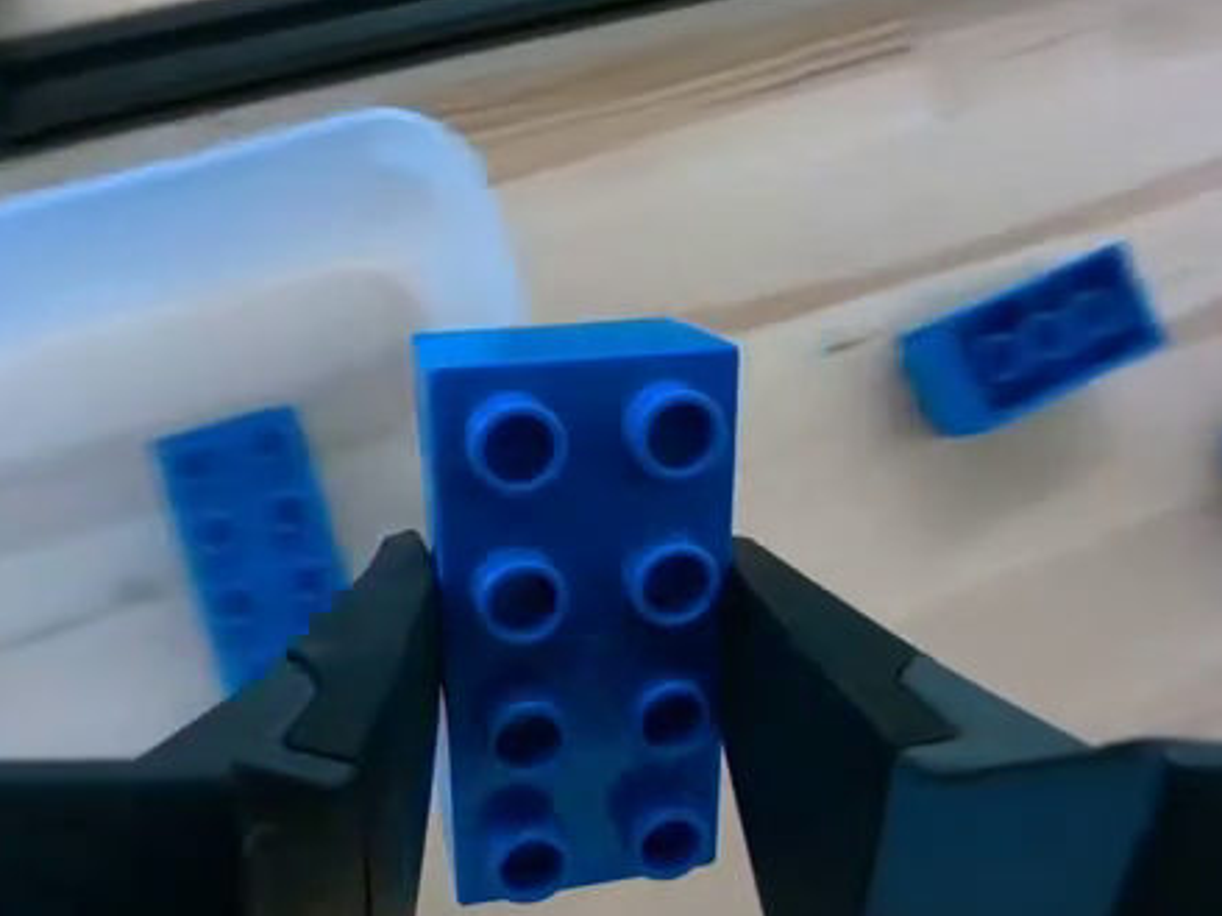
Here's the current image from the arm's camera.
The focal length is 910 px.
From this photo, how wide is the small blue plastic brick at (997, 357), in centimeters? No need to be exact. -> Approximately 3 cm.
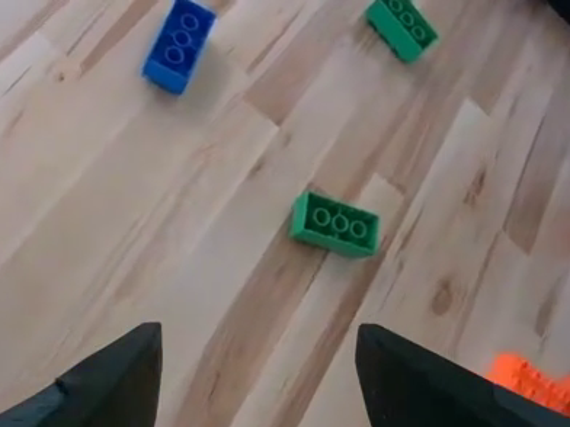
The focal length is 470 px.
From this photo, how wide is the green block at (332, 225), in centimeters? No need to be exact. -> Approximately 4 cm.
